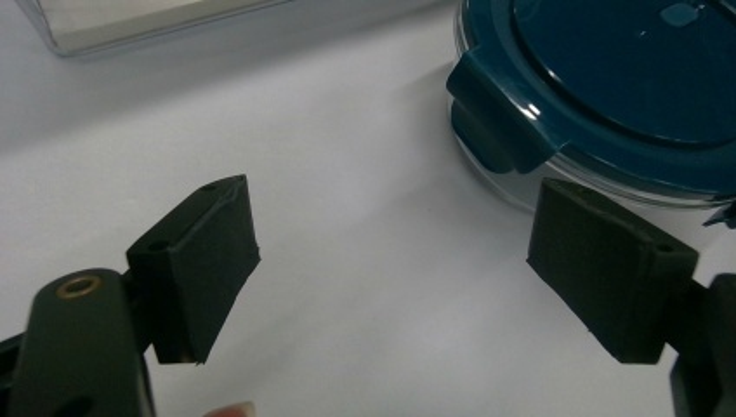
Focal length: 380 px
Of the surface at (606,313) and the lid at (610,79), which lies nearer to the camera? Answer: surface at (606,313)
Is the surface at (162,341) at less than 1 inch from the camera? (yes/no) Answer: No.
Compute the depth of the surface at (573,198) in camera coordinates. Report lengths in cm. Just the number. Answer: 9
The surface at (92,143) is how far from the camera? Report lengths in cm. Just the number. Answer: 17
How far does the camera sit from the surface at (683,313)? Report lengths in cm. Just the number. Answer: 7
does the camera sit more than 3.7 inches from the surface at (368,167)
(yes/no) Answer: Yes.
